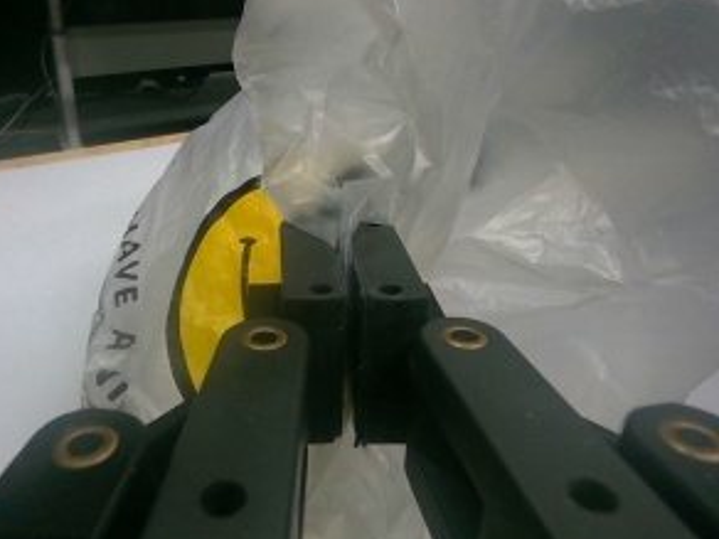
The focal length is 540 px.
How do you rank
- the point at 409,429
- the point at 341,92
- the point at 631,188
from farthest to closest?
1. the point at 631,188
2. the point at 341,92
3. the point at 409,429

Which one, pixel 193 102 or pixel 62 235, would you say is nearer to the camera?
pixel 62 235

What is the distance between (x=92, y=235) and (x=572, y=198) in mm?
314

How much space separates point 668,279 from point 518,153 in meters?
0.055

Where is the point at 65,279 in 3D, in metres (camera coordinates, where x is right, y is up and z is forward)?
(-0.183, -0.006, 0.313)

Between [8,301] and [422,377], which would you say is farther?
[8,301]

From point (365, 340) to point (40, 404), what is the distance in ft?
0.758

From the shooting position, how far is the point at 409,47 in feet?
0.388

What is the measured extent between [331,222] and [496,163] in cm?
5.8

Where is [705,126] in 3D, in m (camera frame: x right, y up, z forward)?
(0.086, 0.036, 0.144)

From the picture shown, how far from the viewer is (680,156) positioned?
0.146 meters

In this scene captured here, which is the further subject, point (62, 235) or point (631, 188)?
point (62, 235)

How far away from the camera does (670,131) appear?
0.145 meters

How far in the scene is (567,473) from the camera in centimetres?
5.5

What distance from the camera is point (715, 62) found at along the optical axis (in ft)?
0.453

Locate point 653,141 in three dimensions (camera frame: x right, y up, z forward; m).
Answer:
(0.075, 0.033, 0.146)

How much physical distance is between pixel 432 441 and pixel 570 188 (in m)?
0.098

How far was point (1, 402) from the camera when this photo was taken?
24.2 centimetres

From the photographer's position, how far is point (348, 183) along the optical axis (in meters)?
0.116

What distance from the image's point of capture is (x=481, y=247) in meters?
0.150

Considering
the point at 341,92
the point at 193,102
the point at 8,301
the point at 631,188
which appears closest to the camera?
the point at 341,92

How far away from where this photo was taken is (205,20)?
1698mm
